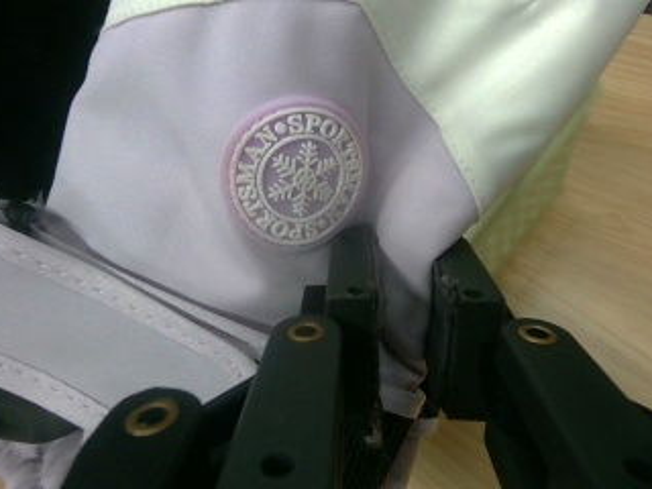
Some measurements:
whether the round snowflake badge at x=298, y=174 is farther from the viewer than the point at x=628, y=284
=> No.
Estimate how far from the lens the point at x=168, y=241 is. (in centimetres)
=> It's 9.7 cm away.
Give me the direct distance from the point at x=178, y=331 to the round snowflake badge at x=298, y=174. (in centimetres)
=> The distance is about 4.2 cm.
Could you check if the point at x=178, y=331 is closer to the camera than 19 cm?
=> Yes.
